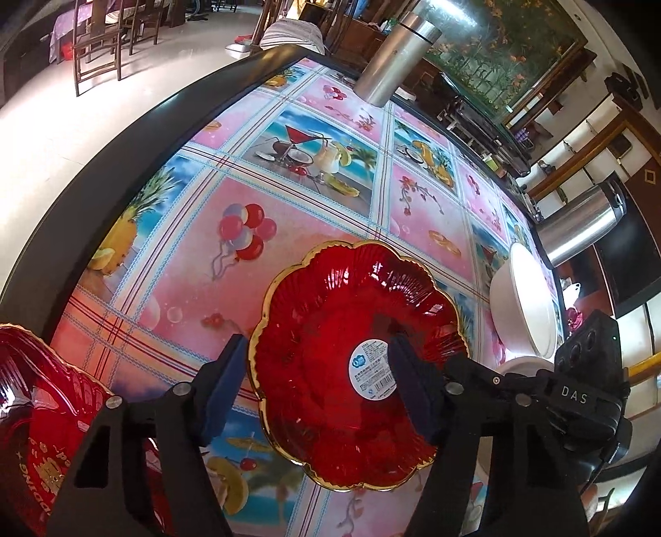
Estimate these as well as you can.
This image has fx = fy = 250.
> How far into the scene is the surface at (x=112, y=338), counting from the camera, in millimeters? No need to be exact.
~106 mm
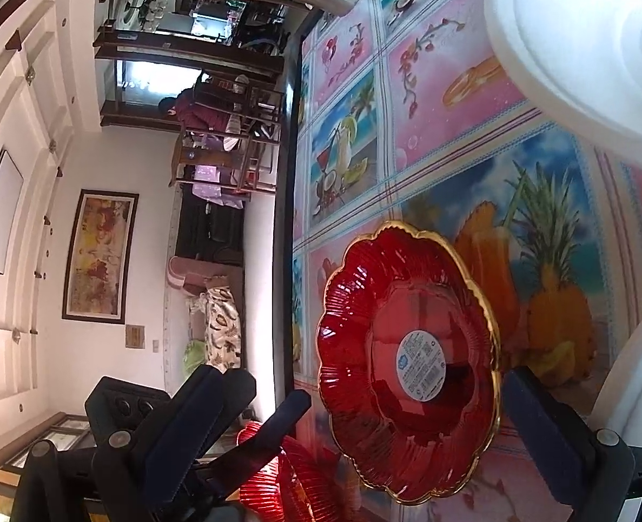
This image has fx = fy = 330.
> How far into the scene is the surface at (x=165, y=304), counting from the camera, in millimeters? No need to be exact.
~4142 mm
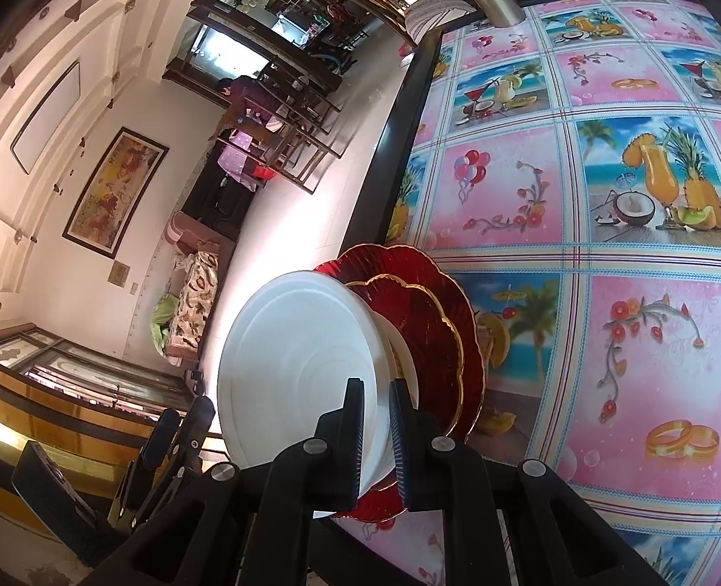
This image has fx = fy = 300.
> How far into the scene is the surface at (x=126, y=296), counting from the camera, in millimeters? No need to be exact.
~3225 mm
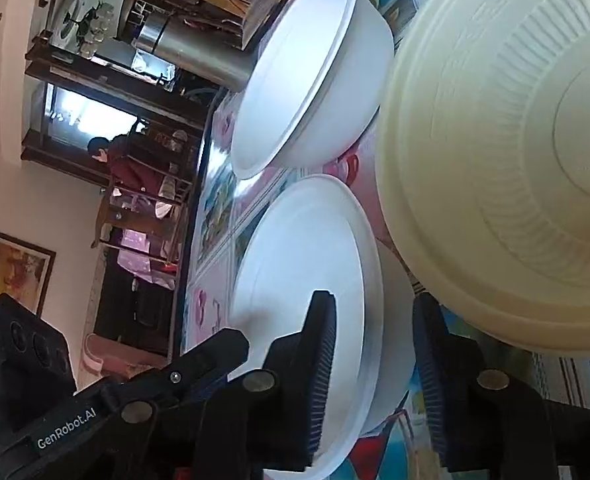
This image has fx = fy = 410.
> How far into the scene is the surface at (x=201, y=426), counting from the camera, in millimeters? No need to be exact.
~72 mm
